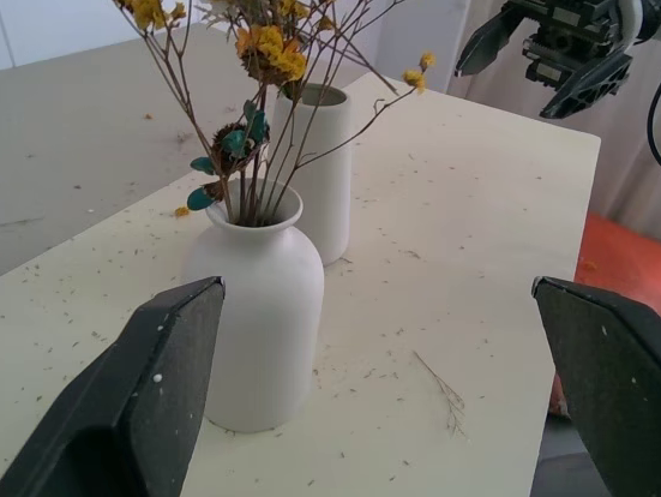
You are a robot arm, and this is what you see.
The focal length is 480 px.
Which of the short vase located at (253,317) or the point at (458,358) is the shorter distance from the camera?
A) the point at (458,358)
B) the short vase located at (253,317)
B
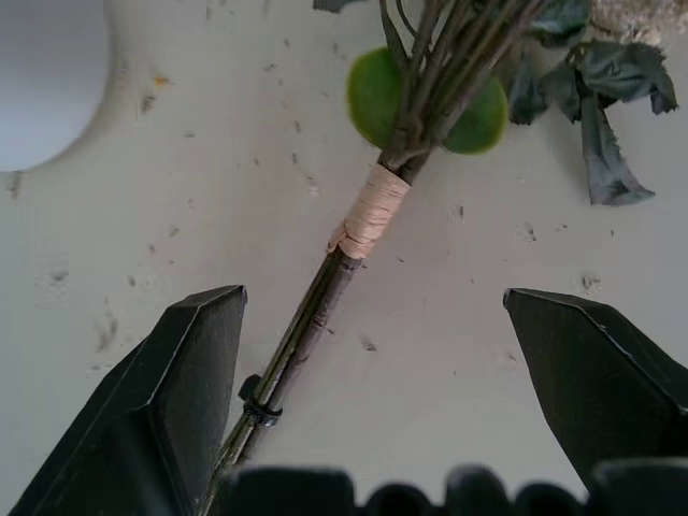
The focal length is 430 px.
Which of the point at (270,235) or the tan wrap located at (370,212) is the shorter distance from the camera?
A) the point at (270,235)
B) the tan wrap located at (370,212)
B
